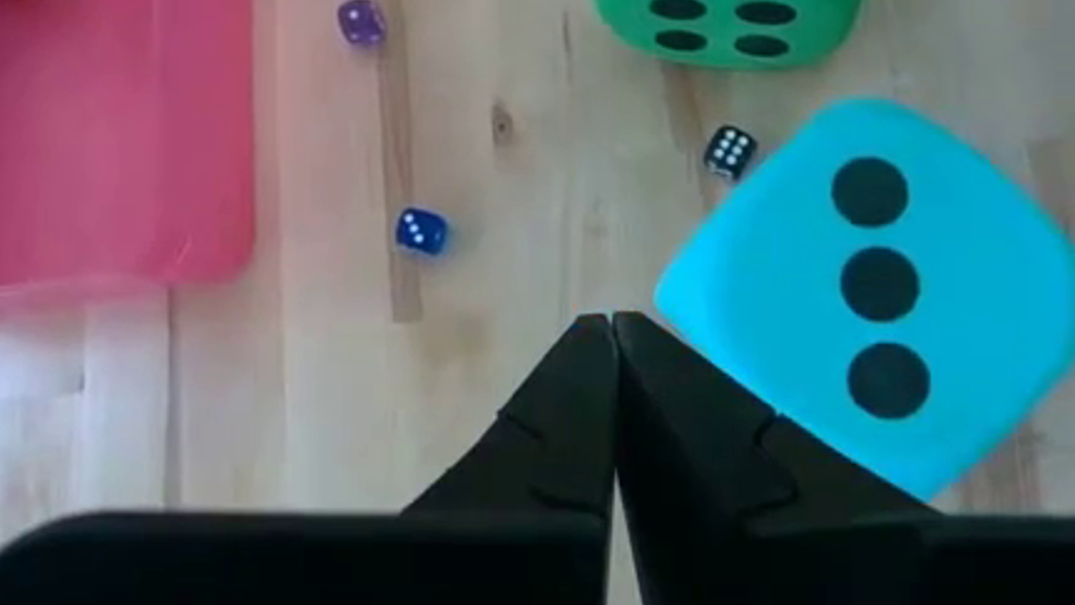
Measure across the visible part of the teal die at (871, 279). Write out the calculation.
Real span ≈ 7.7 cm
Opposite edges: (750, 178), (1028, 410)
Span in pixels = √((1028 − 750)² + (410 − 178)²) = 362 px
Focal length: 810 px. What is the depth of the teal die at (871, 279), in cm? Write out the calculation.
Distance from the camera = focal length × real span / span in pixels = 810 × 7.7 / 362 = 17.2 cm
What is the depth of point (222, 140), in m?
0.295
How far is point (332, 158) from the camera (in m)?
0.311
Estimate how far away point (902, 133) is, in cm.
18.8
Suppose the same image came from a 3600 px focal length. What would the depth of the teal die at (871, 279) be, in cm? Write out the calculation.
Distance from the camera = focal length × real span / span in pixels = 3600 × 7.7 / 362 = 76.6 cm
